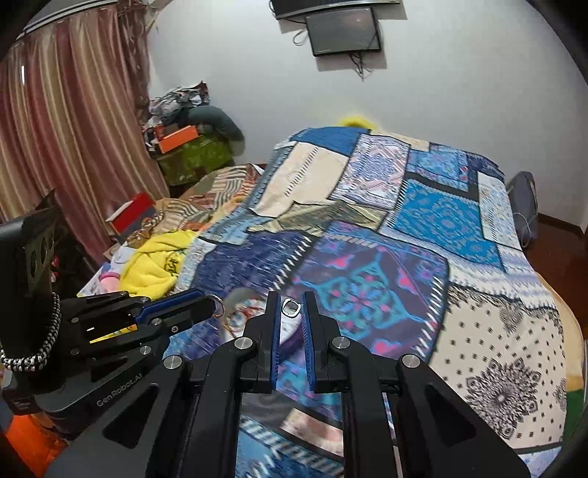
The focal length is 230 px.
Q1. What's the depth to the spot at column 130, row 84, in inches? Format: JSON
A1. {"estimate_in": 49.1}

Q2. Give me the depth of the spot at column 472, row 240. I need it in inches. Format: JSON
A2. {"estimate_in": 13.8}

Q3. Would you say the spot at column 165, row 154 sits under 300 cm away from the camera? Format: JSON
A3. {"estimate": true}

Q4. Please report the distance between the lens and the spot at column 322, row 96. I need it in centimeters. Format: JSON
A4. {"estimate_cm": 117.8}

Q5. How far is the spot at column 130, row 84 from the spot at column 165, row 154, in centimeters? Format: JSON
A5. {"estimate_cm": 88.7}

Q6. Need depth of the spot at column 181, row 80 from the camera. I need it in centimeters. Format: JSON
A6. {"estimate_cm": 142.1}

